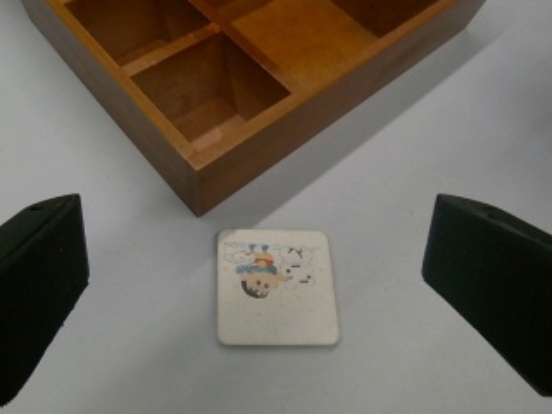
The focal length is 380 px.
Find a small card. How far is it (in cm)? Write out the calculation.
Position in the image: (278, 287)
Endpoints: (218, 287), (333, 287)
Size in pixels = 333 - 218 = 115 px
Actual size ~ 5.8 cm
Distance = focal length * actual size / size in pixels = 380 * 5.8 / 115 = 19.2 cm
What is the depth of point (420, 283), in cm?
19.5
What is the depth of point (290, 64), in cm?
25.3
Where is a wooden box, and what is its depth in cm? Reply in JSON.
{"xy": [245, 78], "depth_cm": 20.4}
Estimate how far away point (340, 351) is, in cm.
17.8
